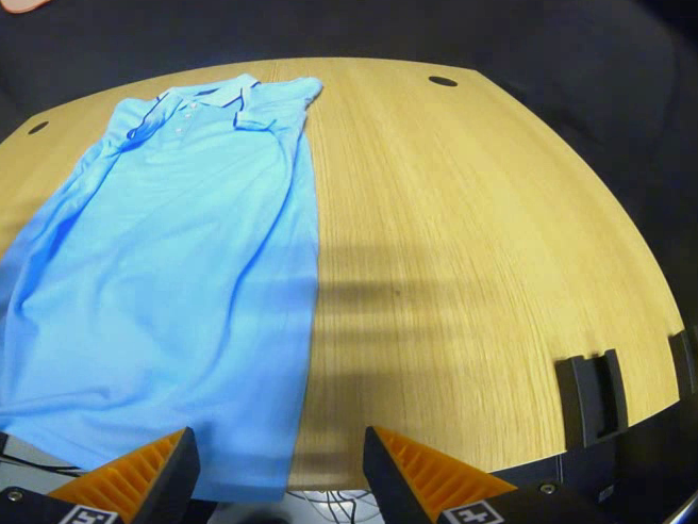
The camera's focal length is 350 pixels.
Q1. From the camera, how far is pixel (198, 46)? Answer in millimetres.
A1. I'd estimate 510 millimetres.

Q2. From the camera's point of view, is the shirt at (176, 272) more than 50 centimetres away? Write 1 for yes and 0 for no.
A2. 0

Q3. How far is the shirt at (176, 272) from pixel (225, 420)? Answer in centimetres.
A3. Just about 12.3 centimetres.

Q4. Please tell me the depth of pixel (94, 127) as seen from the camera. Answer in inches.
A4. About 15.8 inches from the camera.

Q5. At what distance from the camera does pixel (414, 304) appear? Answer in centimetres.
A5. Depth: 21.8 centimetres.

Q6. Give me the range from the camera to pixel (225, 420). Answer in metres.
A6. About 0.155 metres.

